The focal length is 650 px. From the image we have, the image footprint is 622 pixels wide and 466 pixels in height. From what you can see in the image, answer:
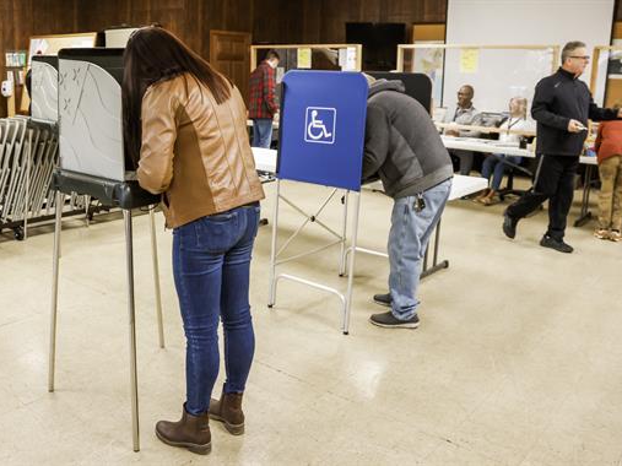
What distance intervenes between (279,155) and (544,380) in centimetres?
171

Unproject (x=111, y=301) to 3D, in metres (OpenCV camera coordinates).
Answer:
(-1.12, 0.38, 3.65)

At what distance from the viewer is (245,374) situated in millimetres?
2294

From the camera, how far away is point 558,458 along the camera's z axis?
2.26 metres

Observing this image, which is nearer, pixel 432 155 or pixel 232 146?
pixel 232 146

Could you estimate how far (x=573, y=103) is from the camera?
15.2 feet

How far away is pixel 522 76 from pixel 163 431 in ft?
19.5

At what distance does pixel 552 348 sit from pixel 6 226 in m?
3.85

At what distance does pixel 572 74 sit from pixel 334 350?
290 cm

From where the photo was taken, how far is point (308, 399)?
2.63m

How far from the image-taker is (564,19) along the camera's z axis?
25.4 ft

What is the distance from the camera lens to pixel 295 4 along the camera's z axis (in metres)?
10.2

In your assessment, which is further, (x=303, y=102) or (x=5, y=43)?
(x=5, y=43)

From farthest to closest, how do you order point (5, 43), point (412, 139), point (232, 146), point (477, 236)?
point (5, 43) → point (477, 236) → point (412, 139) → point (232, 146)

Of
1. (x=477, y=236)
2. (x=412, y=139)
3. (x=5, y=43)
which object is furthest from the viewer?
(x=5, y=43)

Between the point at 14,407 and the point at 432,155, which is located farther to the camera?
the point at 432,155

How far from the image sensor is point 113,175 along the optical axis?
2.15 m

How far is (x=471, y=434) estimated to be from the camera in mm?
2396

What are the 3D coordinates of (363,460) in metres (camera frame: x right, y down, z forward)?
(0.18, 0.78, 2.22)

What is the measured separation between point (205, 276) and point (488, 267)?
2935mm

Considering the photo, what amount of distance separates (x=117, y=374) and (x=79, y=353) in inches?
11.9

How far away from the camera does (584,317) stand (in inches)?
142

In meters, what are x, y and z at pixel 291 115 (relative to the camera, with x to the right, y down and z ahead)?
(-0.10, -0.61, 3.35)
